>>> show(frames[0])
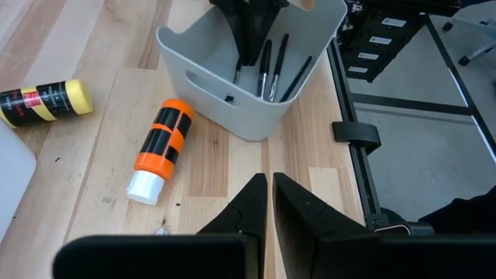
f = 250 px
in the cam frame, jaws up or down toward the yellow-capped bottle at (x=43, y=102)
up
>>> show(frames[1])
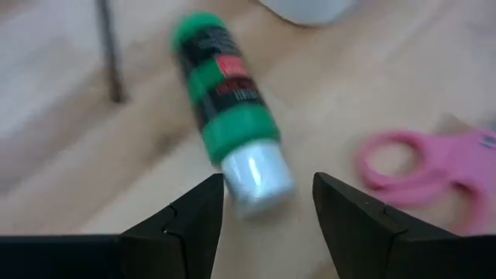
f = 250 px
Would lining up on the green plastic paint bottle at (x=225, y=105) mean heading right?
No
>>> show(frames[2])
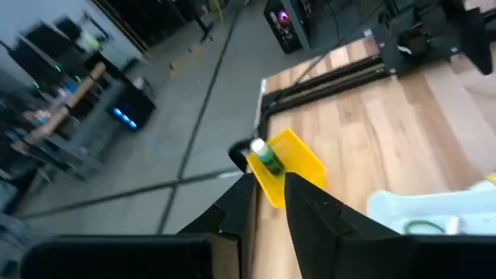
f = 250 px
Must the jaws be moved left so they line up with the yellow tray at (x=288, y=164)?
No
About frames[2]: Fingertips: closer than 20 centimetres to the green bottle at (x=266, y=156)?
No
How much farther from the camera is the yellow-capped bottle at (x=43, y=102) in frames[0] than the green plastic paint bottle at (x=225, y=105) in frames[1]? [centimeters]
12.2
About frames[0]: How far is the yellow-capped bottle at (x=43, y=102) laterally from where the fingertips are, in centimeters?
19.7 to the left
